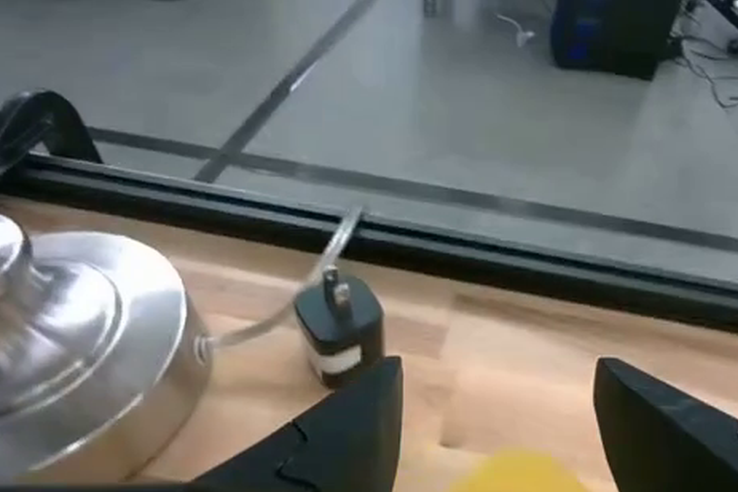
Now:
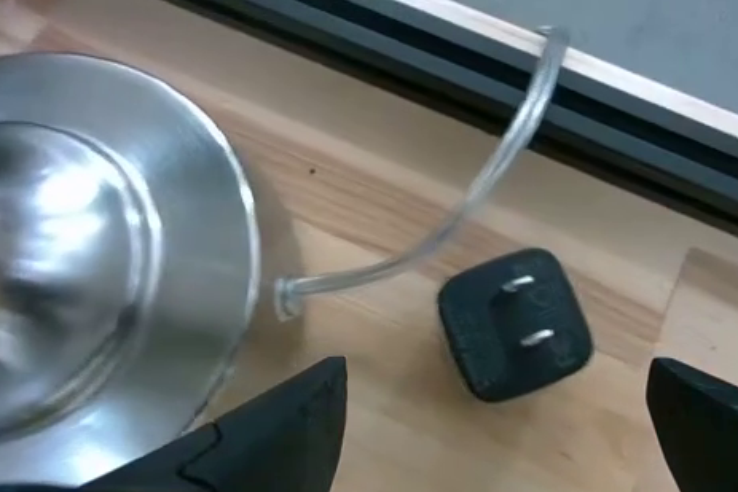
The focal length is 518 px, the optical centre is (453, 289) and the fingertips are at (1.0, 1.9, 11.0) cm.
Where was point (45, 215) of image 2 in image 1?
[69, 296]
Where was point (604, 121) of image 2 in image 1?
[388, 231]
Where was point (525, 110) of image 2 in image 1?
[339, 233]
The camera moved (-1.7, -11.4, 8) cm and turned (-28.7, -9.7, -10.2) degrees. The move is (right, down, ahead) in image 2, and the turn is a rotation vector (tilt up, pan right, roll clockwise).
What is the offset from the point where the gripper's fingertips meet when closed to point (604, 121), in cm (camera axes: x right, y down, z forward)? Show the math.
Same point in image 1: (388, 231)
Lens distortion: small
With the camera's turn undone = (388, 231) rotated by (28.7, 9.7, 10.2) degrees = (514, -78)
Parallax in y = -78 − 121 = -199 px
Pixels from centre = -78 − 289 = -367 px
Depth = (focal length × move down − pixels from centre × move ahead) / parallax = (518 × (-11.4) − (-367) × 8) / (-199) = (-5905.2 − (-2936)) / (-199) = -2969.2 / (-199) = 14.9 cm
Right of the camera = (x − centre x) × depth / focal length = (604 − 453) × 14.9 / 518 = 4.3 cm
Down from the camera = (y − centre y) × depth / focal length = (121 − 289) × 14.9 / 518 = -4.8 cm
Offset = (right, down, depth) − fingertips = (4.3, -4.8, 14.9) − (1.0, 1.9, 11.0) = (3.3, -6.7, 3.9) cm
Between the fingers? no
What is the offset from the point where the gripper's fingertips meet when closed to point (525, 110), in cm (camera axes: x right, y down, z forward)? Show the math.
Same point in image 1: (339, 233)
Lens distortion: small
With the camera's turn undone = (339, 233) rotated by (28.7, 9.7, 10.2) degrees = (456, -83)
Parallax in y = -83 − 110 = -193 px
Pixels from centre = -83 − 289 = -372 px
Depth = (focal length × move down − pixels from centre × move ahead) / parallax = (518 × (-11.4) − (-372) × 8) / (-193) = (-5905.2 − (-2976)) / (-193) = -2929.2 / (-193) = 15.2 cm
Right of the camera = (x − centre x) × depth / focal length = (525 − 453) × 15.2 / 518 = 2.1 cm
Down from the camera = (y − centre y) × depth / focal length = (110 − 289) × 15.2 / 518 = -5.3 cm
Offset = (right, down, depth) − fingertips = (2.1, -5.3, 15.2) − (1.0, 1.9, 11.0) = (1.1, -7.2, 4.2) cm
Between the fingers? no
